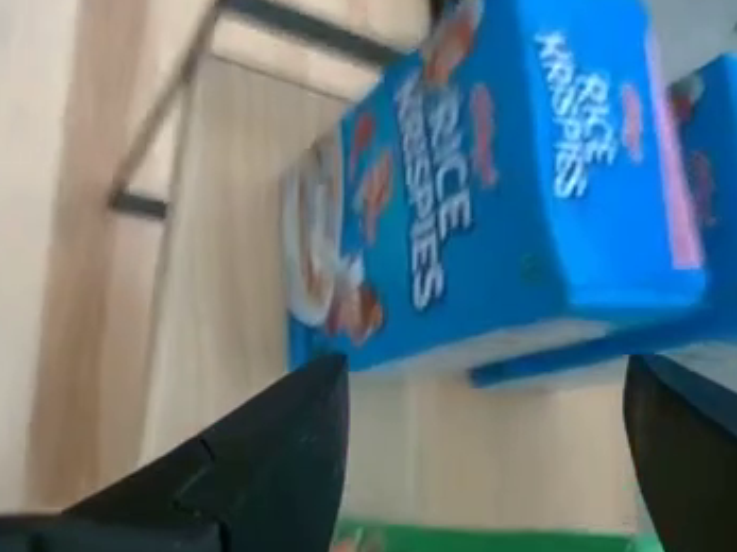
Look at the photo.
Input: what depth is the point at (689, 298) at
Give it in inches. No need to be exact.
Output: Roughly 5 inches
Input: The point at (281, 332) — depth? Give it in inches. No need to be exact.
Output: Roughly 9 inches
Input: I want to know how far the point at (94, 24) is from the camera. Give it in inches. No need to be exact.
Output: Roughly 14 inches
